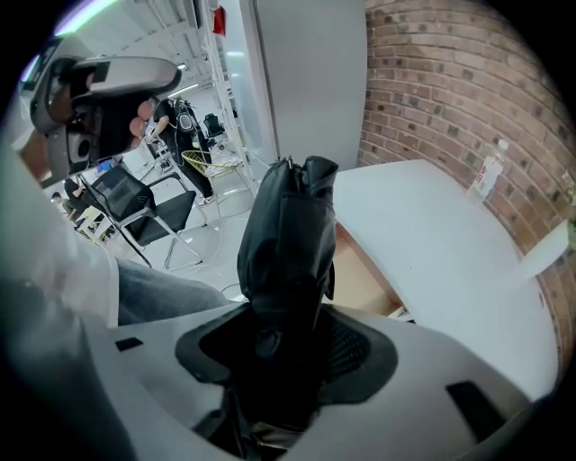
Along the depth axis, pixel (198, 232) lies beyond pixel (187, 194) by 11.7 inches.
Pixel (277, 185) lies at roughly 3.0 inches from the camera.
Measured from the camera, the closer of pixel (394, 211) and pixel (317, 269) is pixel (317, 269).
